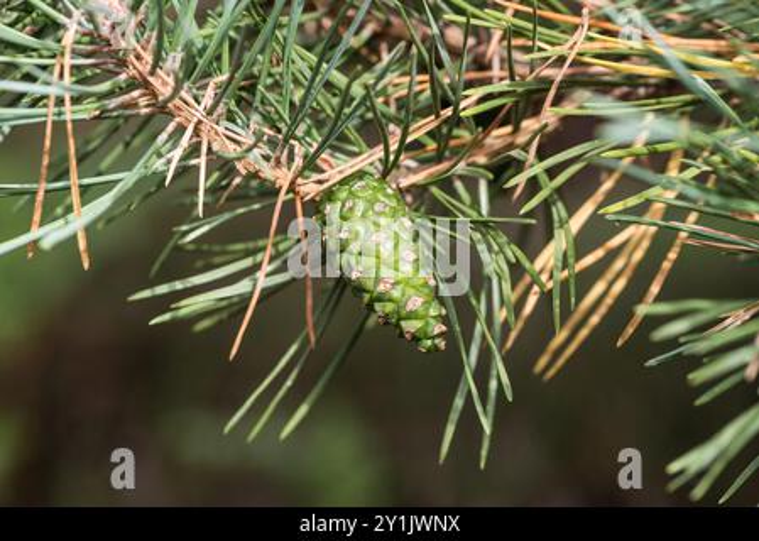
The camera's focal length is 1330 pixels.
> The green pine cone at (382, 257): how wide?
Roughly 1.8 centimetres.
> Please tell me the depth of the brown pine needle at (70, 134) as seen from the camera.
27.0 centimetres or so.
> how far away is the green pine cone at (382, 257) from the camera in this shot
About 28.1 centimetres.
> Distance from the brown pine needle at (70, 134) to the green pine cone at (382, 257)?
About 6.9 centimetres, straight-line.
